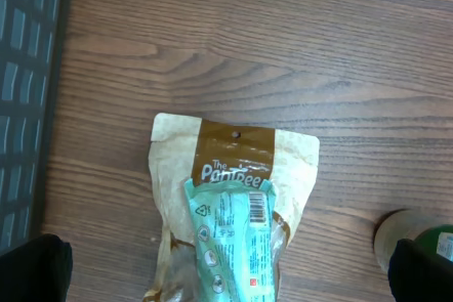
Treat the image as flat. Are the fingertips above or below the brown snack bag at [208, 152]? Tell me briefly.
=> In the image, the fingertips are below the brown snack bag at [208, 152].
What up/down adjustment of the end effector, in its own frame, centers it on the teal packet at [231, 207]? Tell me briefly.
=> Go 3.7 in down.
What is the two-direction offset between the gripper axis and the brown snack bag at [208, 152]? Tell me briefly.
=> Move 0.6 in left and 2.7 in down.
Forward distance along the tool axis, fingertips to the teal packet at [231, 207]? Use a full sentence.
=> Projected onto the approach axis, the distance from the fingertips to the teal packet at [231, 207] comes to 5.6 in.
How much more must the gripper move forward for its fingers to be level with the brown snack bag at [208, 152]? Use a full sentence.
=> Projected onto the approach axis, the distance from the fingertips to the brown snack bag at [208, 152] comes to 7.3 in.
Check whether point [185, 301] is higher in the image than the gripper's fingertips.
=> No.
